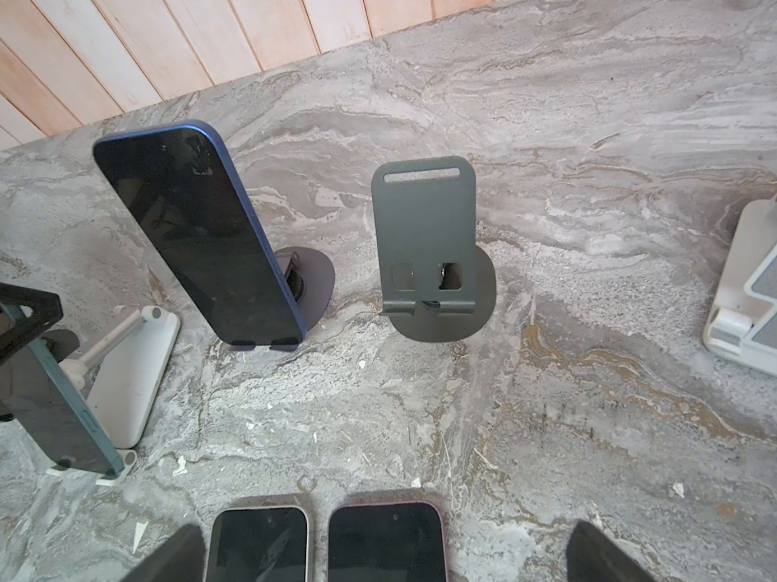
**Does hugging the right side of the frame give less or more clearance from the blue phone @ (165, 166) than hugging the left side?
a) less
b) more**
b

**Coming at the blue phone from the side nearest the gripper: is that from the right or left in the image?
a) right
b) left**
a

